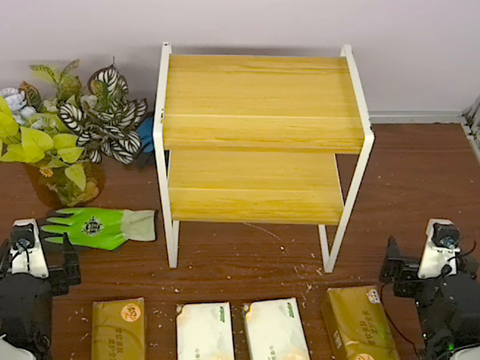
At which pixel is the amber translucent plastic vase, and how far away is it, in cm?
(57, 184), 102.9 cm
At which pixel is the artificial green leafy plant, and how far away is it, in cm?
(60, 117), 84.5 cm
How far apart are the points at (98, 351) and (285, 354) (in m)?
0.29
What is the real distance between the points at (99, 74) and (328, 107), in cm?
41.2
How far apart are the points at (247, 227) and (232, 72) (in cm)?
34.4
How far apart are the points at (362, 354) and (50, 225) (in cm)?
60.4
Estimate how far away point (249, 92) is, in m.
0.84
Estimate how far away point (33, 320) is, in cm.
72.5
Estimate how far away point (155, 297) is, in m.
0.97
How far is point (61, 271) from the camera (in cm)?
82.9
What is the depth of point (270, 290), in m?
0.97
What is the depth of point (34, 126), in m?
0.93
